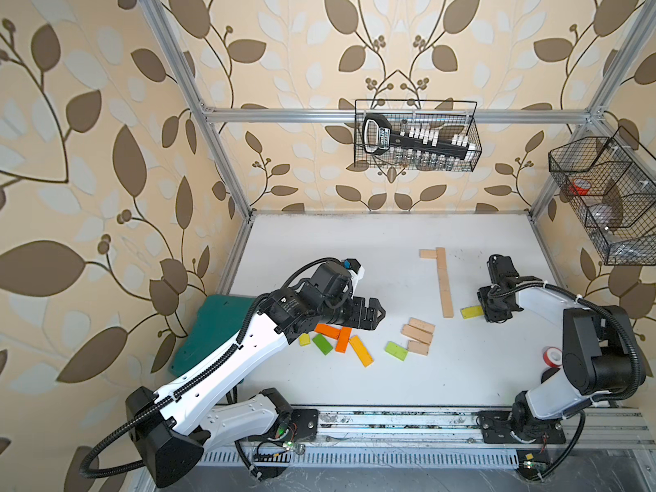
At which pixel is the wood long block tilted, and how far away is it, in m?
(441, 265), 1.063 m
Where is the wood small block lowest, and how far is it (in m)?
(414, 346), 0.878 m
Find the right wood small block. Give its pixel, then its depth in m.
(425, 254), 1.092 m
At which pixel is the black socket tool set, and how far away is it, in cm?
(425, 148), 85.9 cm
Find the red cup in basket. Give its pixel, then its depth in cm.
(581, 186), 82.2 cm
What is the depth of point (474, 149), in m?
0.836
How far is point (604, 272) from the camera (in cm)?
91.1
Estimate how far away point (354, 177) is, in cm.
112.9
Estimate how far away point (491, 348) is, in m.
0.867
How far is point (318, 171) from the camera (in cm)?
110.8
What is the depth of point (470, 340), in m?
0.902
